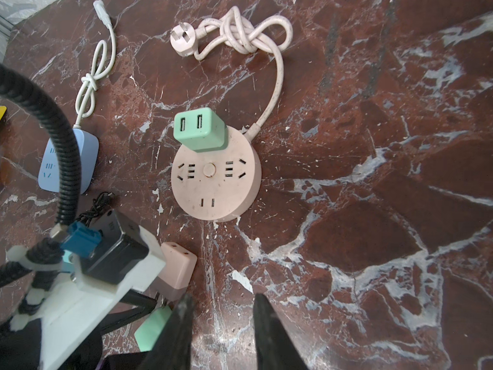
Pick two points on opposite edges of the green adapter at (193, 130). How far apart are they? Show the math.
Real span: about 5.1 cm
Edges: (173, 133), (225, 127)
Span in the image = sqrt((225 - 173)^2 + (133 - 127)^2) = 52 px
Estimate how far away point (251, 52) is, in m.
0.264
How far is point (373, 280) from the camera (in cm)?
18.3
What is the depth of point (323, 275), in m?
0.198
